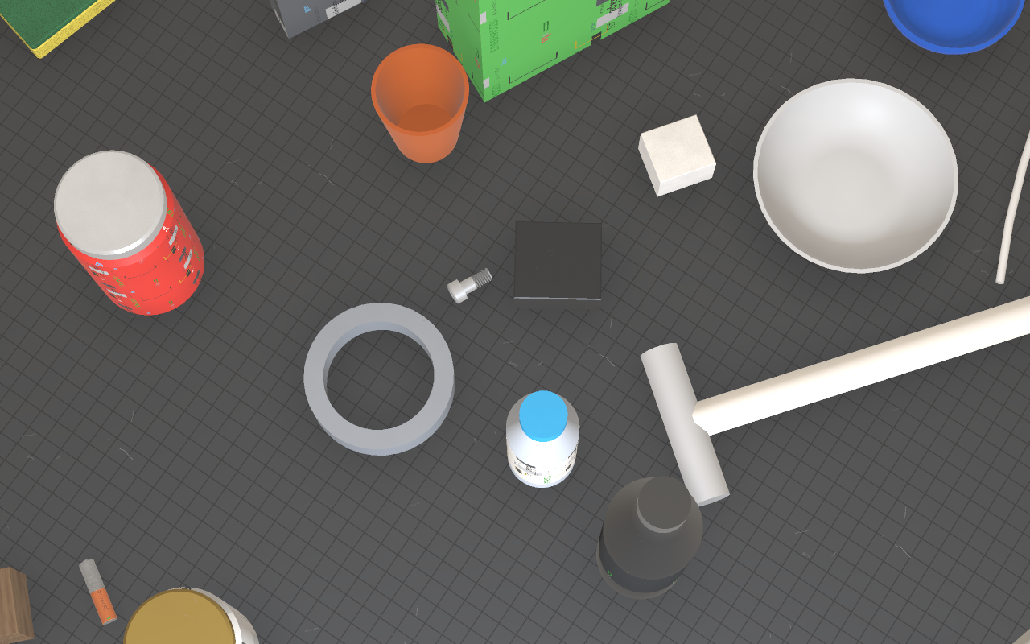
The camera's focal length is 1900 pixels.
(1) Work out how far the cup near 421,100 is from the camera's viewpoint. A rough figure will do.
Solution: ~4 ft.
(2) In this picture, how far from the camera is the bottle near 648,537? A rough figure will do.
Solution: ~4 ft.
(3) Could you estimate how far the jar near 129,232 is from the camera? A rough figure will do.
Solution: ~4 ft.
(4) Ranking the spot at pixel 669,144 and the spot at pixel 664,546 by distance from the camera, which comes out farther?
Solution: The spot at pixel 669,144.
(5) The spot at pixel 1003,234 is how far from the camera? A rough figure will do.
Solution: ~4 ft.
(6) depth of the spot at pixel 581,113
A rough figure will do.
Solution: ~4 ft.
